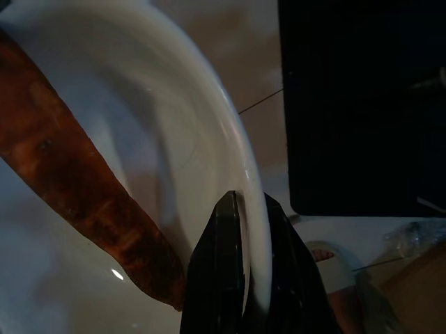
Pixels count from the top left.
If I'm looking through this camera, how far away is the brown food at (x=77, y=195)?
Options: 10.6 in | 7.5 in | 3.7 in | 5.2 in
3.7 in
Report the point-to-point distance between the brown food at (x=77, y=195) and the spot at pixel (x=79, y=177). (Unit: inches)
0.2 in.
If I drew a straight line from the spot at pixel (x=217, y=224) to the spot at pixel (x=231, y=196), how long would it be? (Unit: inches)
0.4 in.
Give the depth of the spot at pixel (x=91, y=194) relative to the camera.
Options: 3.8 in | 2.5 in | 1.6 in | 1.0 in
3.8 in
